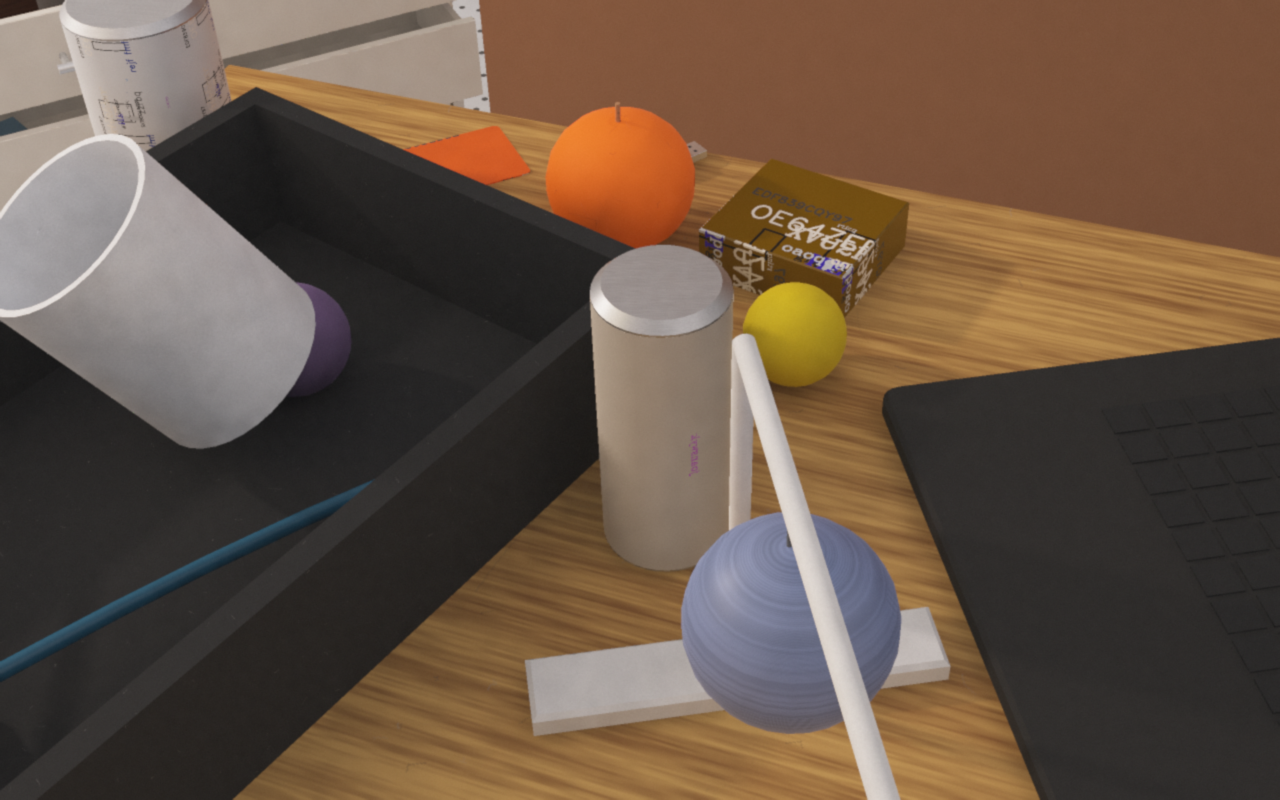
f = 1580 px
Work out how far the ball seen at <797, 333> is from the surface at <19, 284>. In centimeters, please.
33.0 centimeters
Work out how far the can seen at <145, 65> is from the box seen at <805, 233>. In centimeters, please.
34.1 centimeters
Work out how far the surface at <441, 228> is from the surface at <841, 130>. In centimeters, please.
59.2 centimeters
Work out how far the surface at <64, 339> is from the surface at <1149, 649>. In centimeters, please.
43.3 centimeters
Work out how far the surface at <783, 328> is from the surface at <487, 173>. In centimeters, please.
24.3 centimeters
